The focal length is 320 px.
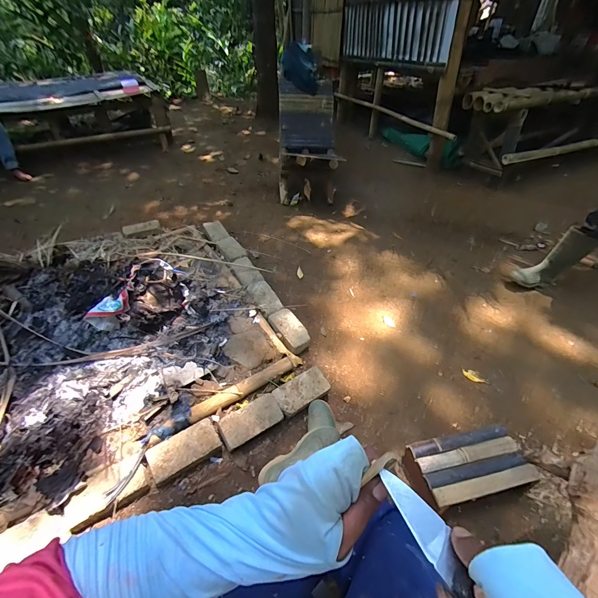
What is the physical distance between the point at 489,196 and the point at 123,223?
2613 millimetres

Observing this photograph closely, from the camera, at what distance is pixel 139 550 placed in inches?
11.20

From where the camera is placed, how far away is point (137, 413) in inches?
44.00

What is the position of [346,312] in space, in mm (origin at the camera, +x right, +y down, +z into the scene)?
(239, 67, 1610)

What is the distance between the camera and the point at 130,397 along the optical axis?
3.787ft

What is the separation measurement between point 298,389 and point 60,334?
107.3cm

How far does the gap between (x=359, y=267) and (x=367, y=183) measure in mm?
1071

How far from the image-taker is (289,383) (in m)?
1.20

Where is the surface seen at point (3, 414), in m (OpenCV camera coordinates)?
(-1.053, 0.411, 1.134)

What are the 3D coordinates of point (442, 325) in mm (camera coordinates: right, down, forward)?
(706, 131, 1560)

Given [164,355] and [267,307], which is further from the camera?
[267,307]

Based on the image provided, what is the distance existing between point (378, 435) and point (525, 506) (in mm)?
471

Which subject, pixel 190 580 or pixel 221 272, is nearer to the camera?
pixel 190 580

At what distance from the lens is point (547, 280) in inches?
70.31

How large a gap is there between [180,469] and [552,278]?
81.16 inches

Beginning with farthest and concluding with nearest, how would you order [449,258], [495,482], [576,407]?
[449,258] > [576,407] > [495,482]

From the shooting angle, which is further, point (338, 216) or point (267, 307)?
point (338, 216)

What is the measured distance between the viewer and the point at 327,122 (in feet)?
8.19

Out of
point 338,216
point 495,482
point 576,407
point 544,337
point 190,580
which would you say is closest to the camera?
point 190,580

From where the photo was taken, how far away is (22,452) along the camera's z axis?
99.7 centimetres

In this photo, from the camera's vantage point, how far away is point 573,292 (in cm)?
180.7

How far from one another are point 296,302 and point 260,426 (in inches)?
26.96

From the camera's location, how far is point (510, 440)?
40.53 inches
